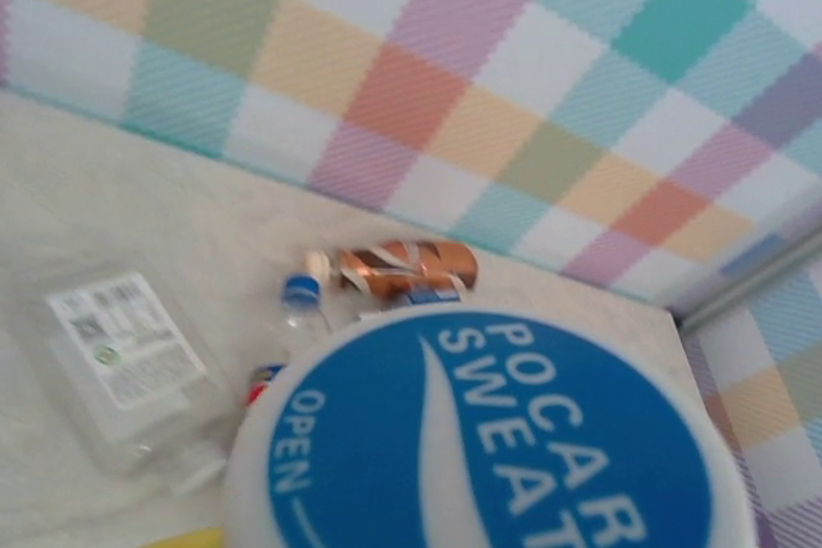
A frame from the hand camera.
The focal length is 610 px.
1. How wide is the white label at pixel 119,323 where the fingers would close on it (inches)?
Roughly 2.3 in
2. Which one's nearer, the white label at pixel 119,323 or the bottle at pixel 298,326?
The white label
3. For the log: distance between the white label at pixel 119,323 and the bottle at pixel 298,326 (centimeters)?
Roughly 14.8 cm
